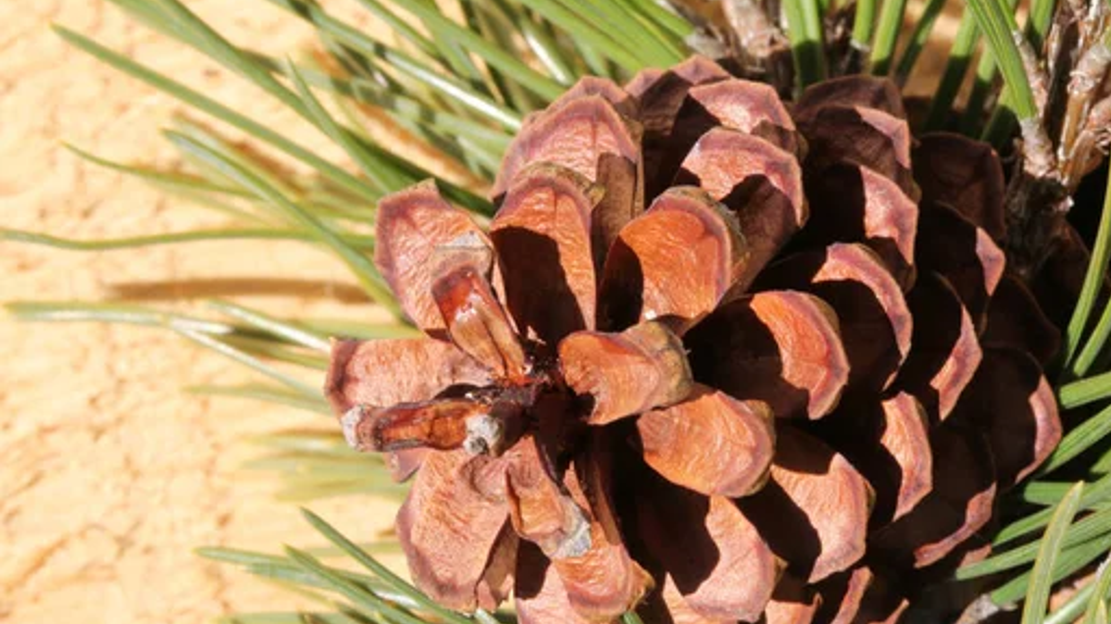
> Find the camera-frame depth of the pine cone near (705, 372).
7.6 inches.
